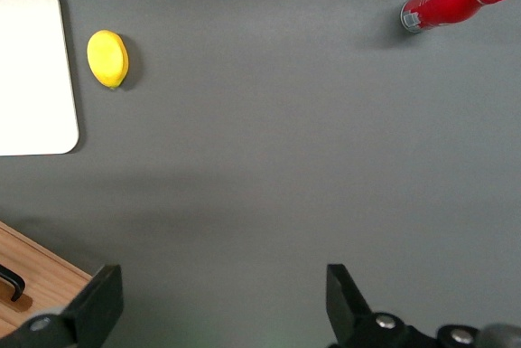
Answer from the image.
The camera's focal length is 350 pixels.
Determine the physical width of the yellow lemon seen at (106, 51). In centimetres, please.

5.6 centimetres.

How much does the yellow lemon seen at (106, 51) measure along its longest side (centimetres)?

8.3 centimetres.

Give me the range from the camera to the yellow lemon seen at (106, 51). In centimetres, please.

51.3 centimetres.

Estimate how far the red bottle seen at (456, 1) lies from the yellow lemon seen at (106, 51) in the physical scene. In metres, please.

0.466 metres.

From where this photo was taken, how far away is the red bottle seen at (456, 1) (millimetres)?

406 millimetres.

